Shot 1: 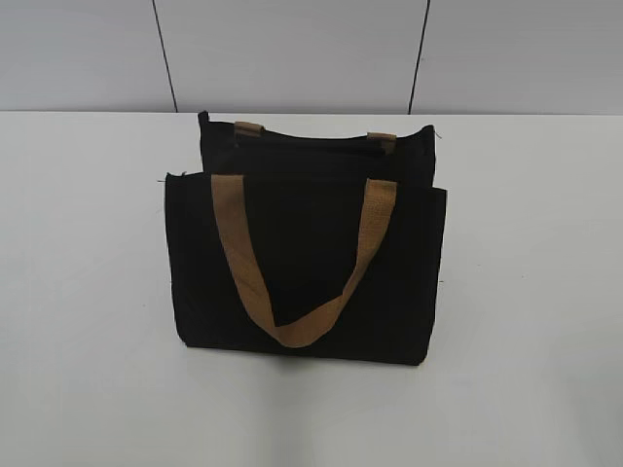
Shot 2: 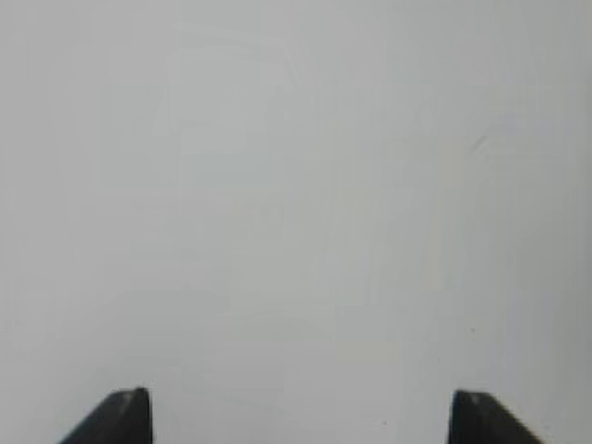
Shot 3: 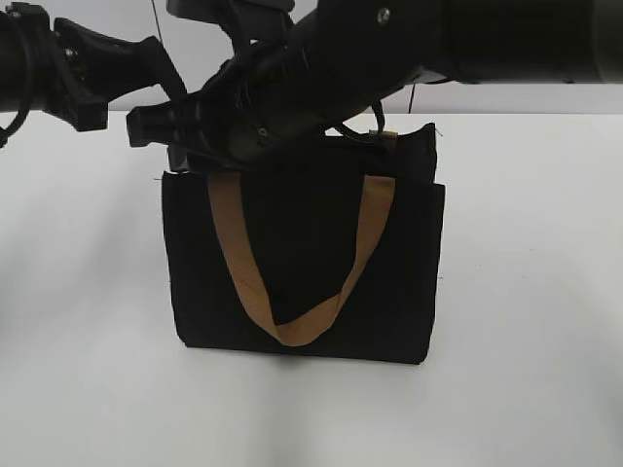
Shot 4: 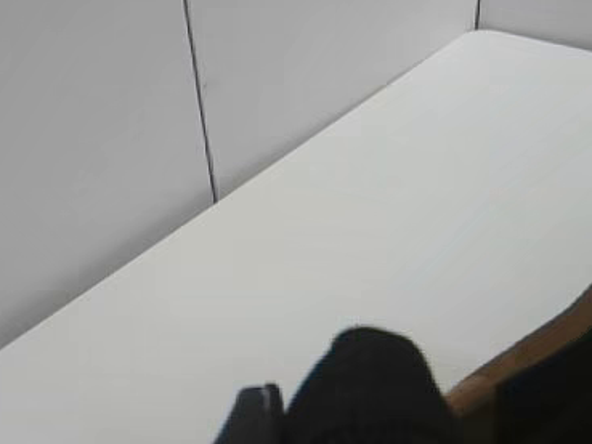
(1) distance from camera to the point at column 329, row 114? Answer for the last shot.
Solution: 0.70 meters
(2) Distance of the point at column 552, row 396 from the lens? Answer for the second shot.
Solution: 0.39 meters
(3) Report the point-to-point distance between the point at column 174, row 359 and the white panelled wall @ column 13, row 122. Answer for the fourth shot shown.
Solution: 0.17 meters
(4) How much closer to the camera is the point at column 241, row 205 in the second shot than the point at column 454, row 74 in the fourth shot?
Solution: 0.31 meters
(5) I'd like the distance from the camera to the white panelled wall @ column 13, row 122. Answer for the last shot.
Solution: 0.46 meters
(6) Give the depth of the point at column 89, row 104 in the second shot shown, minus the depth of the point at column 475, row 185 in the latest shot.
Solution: -0.10 meters
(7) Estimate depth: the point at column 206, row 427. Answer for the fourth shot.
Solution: 0.42 meters
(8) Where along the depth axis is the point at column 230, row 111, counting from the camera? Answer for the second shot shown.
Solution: 0.51 meters
